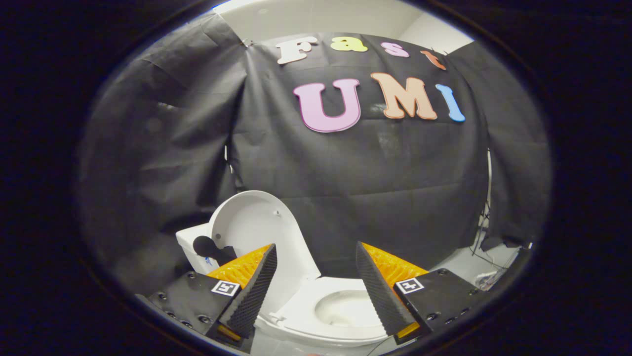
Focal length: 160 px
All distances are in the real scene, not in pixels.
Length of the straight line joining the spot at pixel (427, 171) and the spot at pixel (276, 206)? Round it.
approx. 66 cm
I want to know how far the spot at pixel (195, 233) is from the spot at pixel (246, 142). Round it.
approx. 56 cm
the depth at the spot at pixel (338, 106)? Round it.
approx. 63 cm
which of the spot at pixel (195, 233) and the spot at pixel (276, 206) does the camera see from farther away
the spot at pixel (276, 206)
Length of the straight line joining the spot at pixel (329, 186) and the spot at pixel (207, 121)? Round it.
approx. 61 cm
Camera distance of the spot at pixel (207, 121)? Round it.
approx. 50 cm
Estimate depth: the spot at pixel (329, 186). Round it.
approx. 67 cm
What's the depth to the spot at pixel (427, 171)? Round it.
approx. 62 cm
